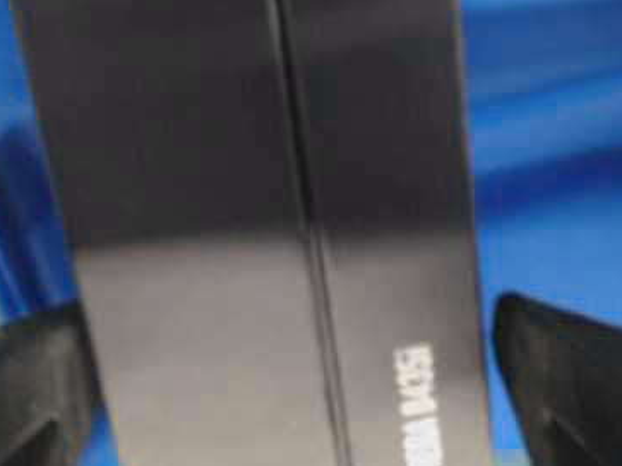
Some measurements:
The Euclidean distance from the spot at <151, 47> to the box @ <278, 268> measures 32 millimetres.
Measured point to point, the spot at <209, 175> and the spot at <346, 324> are 27 millimetres apart.
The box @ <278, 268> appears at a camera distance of 139 millimetres.
